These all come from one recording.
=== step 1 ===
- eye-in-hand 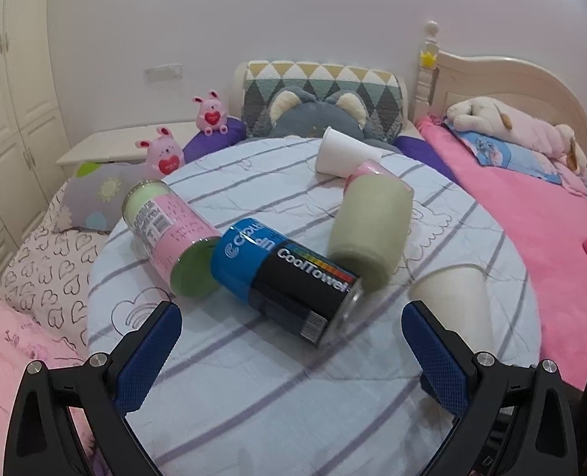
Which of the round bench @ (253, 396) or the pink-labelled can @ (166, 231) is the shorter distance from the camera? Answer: round bench
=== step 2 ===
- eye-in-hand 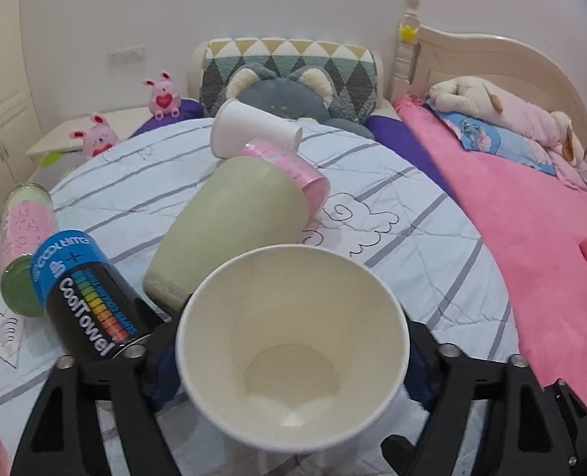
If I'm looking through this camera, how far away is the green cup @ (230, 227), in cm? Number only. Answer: 13.8
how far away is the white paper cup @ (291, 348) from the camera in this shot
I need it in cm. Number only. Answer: 12.9
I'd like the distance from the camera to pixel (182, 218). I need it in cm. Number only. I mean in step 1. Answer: 21.1
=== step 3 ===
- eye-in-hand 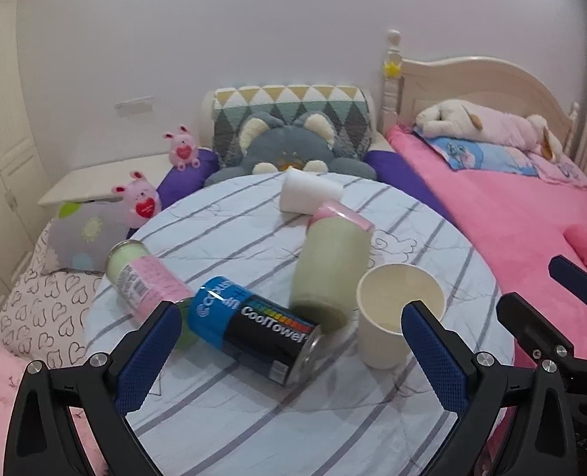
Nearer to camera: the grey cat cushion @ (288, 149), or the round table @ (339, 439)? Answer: round table
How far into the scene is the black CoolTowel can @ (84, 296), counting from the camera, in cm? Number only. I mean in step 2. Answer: 10.0
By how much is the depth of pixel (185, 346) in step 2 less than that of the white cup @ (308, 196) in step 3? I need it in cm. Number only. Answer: 29.9
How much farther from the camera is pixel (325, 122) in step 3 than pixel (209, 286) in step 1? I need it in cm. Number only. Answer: 70.8
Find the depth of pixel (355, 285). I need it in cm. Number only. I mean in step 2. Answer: 9.8
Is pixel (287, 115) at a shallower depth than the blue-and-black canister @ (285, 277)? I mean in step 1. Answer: no
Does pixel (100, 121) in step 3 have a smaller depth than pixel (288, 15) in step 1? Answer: no
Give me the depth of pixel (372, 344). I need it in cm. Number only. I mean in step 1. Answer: 19.8
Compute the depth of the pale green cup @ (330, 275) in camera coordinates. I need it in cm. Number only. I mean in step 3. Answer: 23.9
